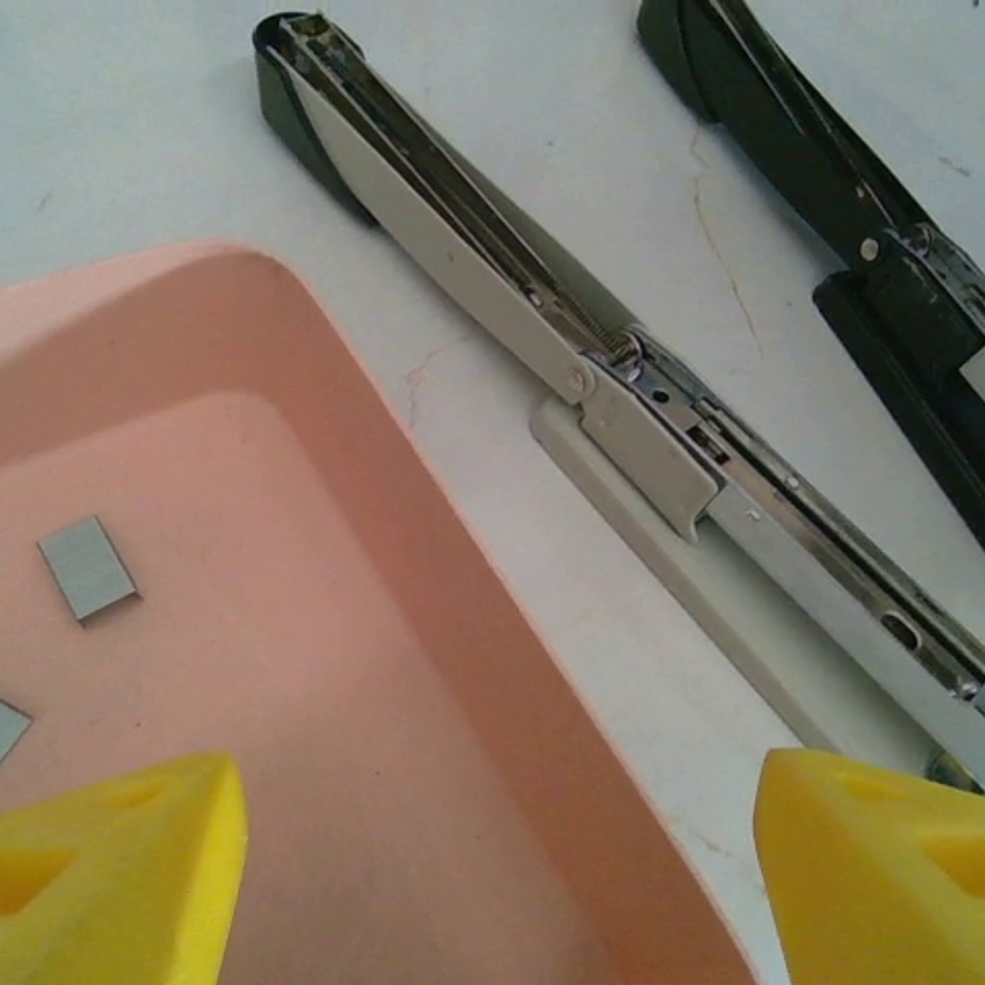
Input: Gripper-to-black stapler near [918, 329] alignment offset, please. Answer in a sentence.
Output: In the wrist camera view, aligning the jaws with the black stapler near [918, 329] takes a move of 116 millimeters right and 16 millimeters up.
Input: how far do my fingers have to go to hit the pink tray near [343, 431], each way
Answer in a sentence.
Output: Getting the fingertips onto the pink tray near [343, 431] requires moving 32 millimeters left, 10 millimeters up and 88 millimeters forward.
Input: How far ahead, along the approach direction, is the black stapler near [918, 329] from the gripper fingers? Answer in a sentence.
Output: The black stapler near [918, 329] lies ahead of the gripper tips, along the gripper axis, by 151 millimeters.
